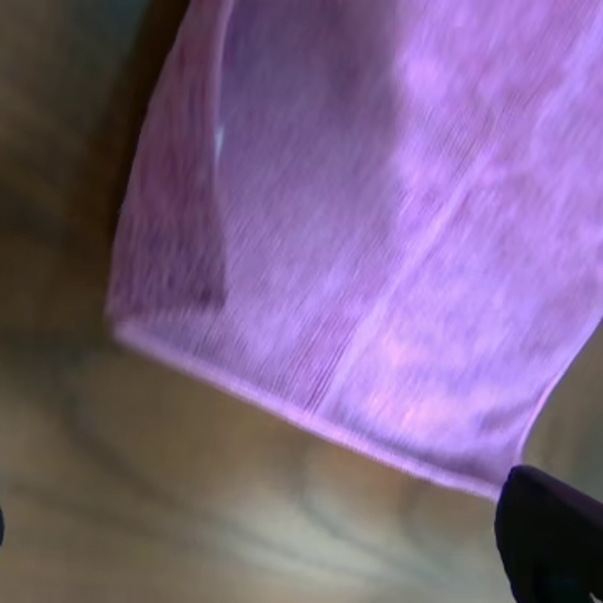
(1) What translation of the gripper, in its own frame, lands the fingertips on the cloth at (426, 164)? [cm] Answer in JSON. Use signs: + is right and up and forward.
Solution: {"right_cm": 7.0, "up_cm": 2.9, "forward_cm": 13.3}
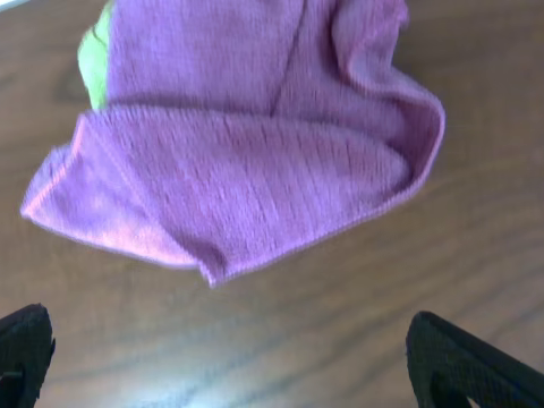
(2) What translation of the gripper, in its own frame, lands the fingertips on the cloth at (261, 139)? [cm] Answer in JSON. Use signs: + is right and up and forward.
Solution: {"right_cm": 1.6, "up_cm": 2.4, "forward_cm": 10.7}
